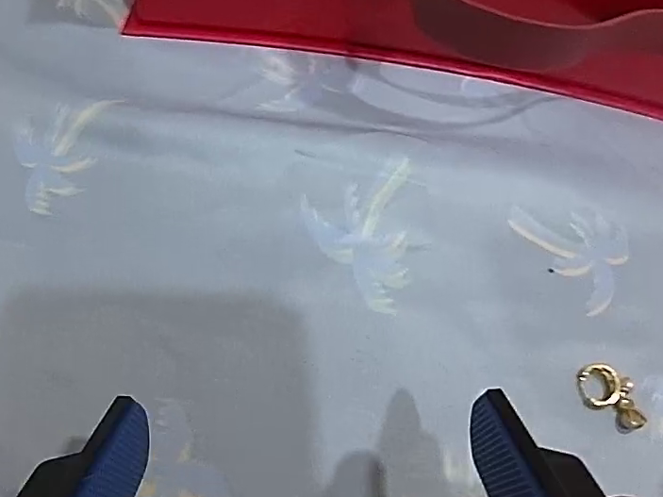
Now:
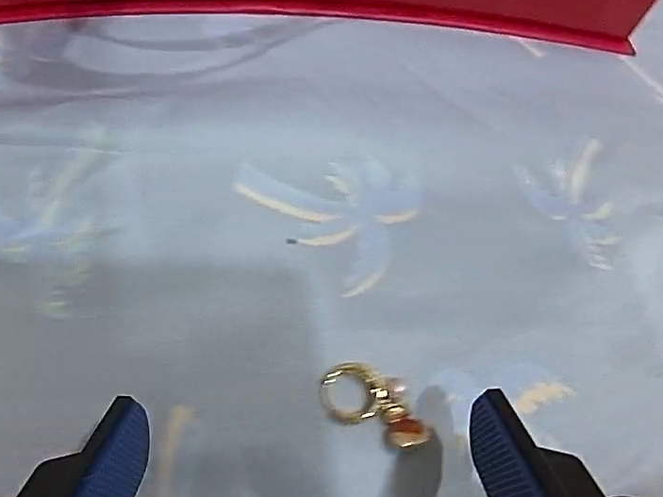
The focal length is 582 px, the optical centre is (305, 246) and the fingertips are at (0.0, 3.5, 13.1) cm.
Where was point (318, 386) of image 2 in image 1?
[576, 379]
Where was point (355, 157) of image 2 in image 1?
[587, 211]
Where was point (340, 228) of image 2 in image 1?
[581, 264]
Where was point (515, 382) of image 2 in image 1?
out of view
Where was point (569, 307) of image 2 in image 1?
out of view
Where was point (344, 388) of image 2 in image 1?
[593, 382]
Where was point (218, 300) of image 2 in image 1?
[502, 310]
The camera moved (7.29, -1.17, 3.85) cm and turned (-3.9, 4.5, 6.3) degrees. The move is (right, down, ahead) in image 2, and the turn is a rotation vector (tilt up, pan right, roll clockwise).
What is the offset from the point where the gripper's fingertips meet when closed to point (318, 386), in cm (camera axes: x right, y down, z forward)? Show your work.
Same point in image 1: (576, 379)
Lens distortion: too large to triangulate
Depth by eye ~ 13.7 cm
Right of the camera = (x - centre x) * depth / focal length = (318 - 305) * 13.7 / 582 = 0.3 cm
Down from the camera = (y - centre y) * depth / focal length = (386 - 246) * 13.7 / 582 = 3.3 cm
Offset = (right, down, depth) - fingertips = (0.3, 3.3, 13.7) - (0.0, 3.5, 13.1) = (0.3, -0.2, 0.6) cm
Between the fingers? maybe
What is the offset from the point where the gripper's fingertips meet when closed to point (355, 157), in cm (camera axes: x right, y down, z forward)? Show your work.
Same point in image 1: (587, 211)
Lens distortion: too large to triangulate
Depth by eye ~ 17.0 cm
Right of the camera = (x - centre x) * depth / focal length = (355 - 305) * 17.0 / 582 = 1.5 cm
Down from the camera = (y - centre y) * depth / focal length = (157 - 246) * 17.0 / 582 = -2.6 cm
Offset = (right, down, depth) - fingertips = (1.5, -2.6, 17.0) - (0.0, 3.5, 13.1) = (1.5, -6.1, 3.9) cm
Between the fingers? no
